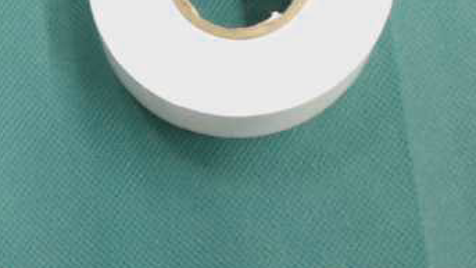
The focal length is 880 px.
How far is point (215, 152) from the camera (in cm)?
22.9
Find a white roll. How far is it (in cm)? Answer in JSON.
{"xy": [260, 79], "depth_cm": 21.2}
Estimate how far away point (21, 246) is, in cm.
22.8
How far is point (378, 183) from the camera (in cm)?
22.4
